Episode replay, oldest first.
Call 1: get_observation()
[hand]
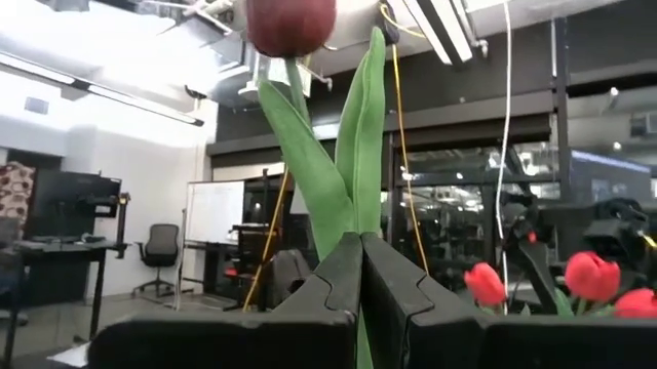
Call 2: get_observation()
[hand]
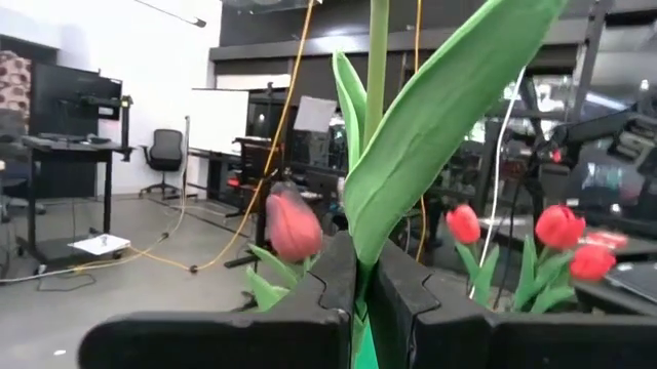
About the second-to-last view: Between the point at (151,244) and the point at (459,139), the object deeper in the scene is the point at (151,244).
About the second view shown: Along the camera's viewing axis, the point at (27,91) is 2.44 meters out.
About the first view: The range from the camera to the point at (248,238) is 2.64 meters.
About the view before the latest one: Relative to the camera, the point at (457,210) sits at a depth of 3.48 meters.
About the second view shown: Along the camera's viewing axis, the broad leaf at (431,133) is 0.08 meters out.
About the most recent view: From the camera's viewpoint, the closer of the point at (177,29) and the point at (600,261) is the point at (600,261).
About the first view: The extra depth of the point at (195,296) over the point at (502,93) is 1.54 meters.
